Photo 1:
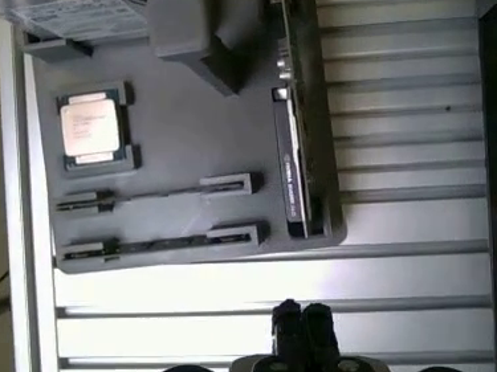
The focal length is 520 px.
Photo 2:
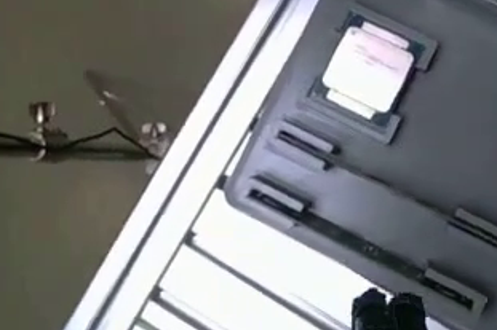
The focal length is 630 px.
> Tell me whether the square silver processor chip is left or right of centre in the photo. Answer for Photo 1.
left
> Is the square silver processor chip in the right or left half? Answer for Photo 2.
right
